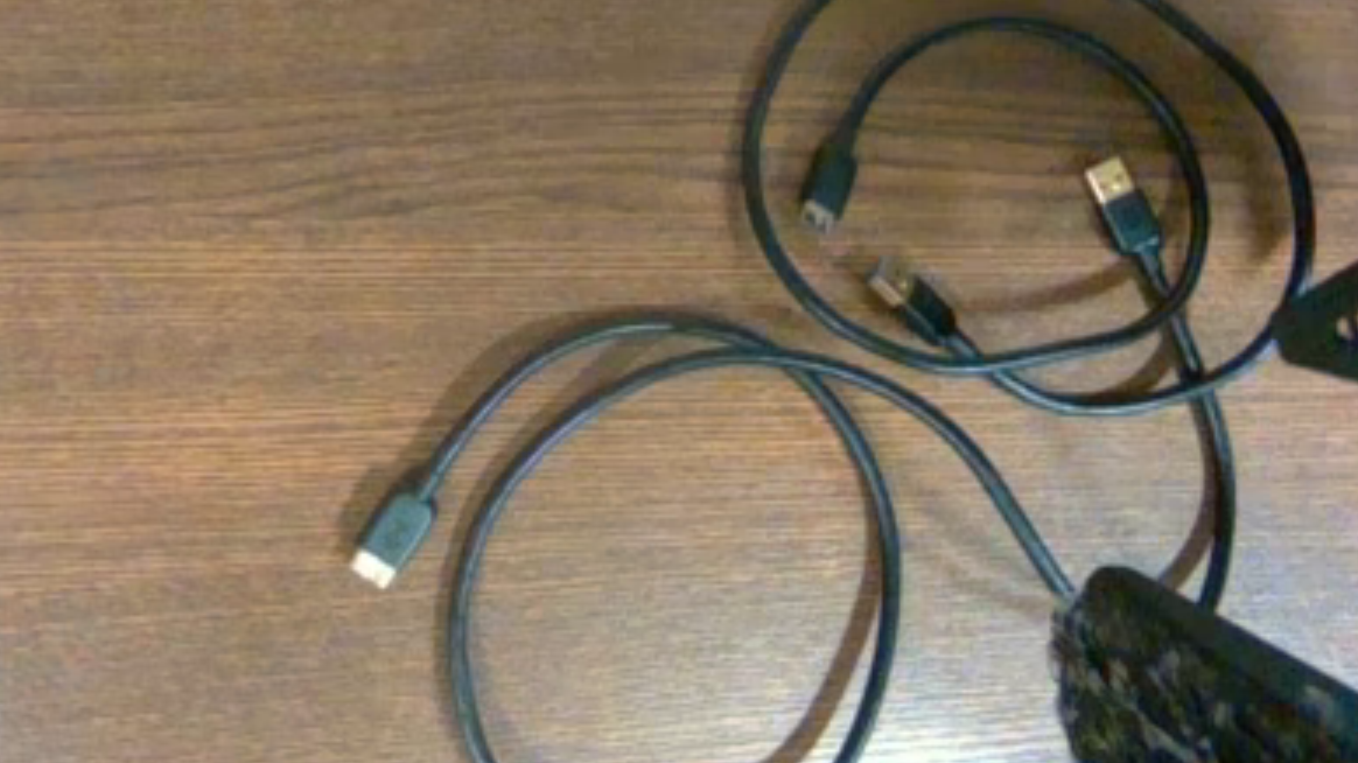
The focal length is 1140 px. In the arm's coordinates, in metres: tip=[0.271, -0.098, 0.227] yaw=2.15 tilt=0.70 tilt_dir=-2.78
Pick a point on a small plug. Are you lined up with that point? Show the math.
Small plug: pixel (397, 526)
Going straight down, the gripper lands at: (393, 517)
Error right in the image ≈ 0.001 m
Error up in the image ≈ -0.003 m
Image right, in the arm's axes = (cos(yaw), sin(yaw)) = (cos(2.15), sin(2.15)) = (-0.547, 0.837)
Image up, in the arm's axes = (-sin(yaw), cos(yaw)) = (-0.837, -0.547)
Move = error right · image right + error up · image up = 0.001 · (-0.547, 0.837) + (-0.003) · (-0.837, -0.547) = (0.002, 0.002) m
Target = tip + move = (0.271, -0.098) + (0.002, 0.002) = (0.273, -0.096) m
Length of the move = √(0.002² + 0.002²) = 0.003 m
Lined up (within 0.02 m)? 0.003 < 0.02, so yes
